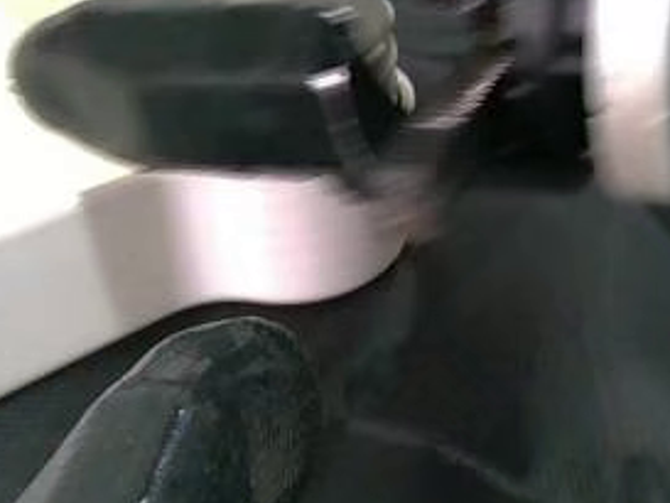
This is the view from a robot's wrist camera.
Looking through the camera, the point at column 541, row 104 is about 14 cm away.
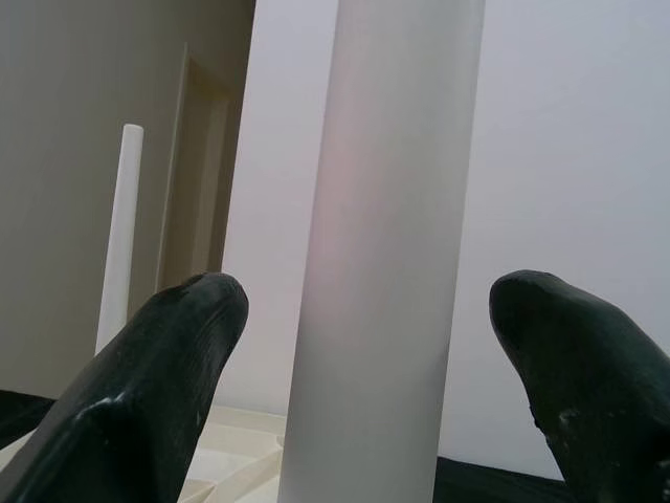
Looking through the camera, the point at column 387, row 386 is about 9 cm away.
